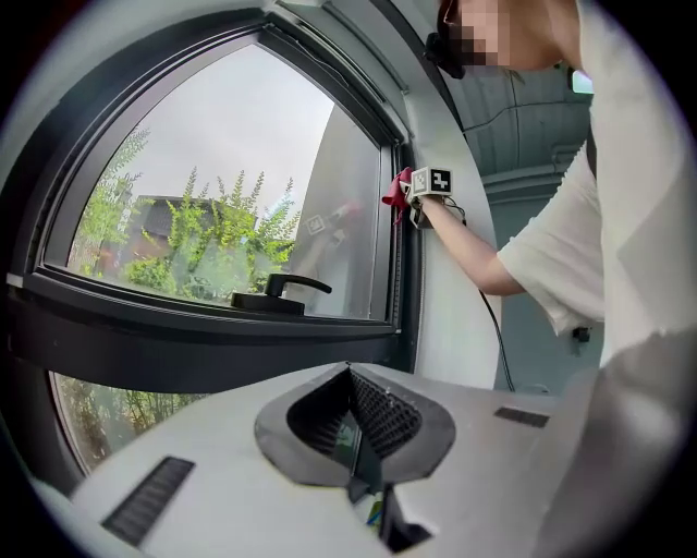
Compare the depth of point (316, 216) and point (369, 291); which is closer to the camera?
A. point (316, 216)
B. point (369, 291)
A
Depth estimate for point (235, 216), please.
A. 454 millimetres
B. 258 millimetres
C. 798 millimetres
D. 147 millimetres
B
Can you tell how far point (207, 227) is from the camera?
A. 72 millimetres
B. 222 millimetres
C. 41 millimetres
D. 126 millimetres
B
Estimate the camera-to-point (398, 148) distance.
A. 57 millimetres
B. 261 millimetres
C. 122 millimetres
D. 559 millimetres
D
